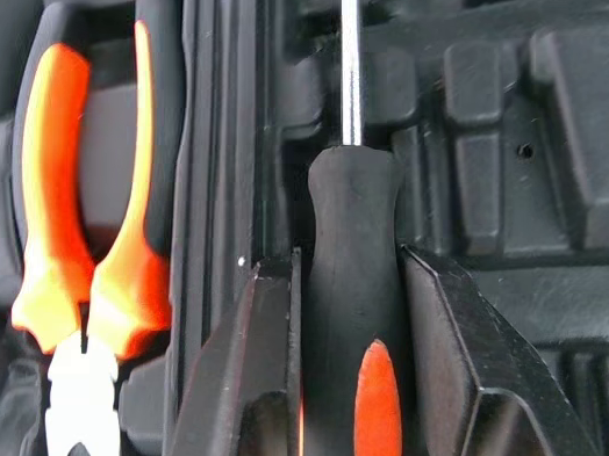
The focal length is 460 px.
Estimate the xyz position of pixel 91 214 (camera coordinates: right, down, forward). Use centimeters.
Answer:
(-5.9, -0.4, 12.6)

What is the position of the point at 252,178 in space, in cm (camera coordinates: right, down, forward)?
(-1.2, -1.1, 10.4)

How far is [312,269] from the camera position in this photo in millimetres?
86

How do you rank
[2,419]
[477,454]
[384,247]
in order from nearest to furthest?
[477,454], [384,247], [2,419]

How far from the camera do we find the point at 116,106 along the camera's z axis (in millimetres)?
132

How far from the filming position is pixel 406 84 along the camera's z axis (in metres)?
0.105

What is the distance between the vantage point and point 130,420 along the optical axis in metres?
0.104

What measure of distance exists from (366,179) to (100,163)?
0.081 metres

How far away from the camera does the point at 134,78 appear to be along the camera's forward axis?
0.133 meters

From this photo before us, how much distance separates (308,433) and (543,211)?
0.068 meters

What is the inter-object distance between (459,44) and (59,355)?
121 mm

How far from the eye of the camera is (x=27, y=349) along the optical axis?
12.1 centimetres

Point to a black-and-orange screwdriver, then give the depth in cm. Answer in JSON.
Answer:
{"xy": [350, 344], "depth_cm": 7.5}

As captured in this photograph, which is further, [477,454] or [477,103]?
[477,103]

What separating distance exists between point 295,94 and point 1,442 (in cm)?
11.5

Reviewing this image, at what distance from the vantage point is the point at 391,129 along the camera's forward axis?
10.5 centimetres

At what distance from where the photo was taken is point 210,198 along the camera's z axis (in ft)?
0.351

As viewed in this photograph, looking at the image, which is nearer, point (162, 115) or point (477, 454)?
point (477, 454)
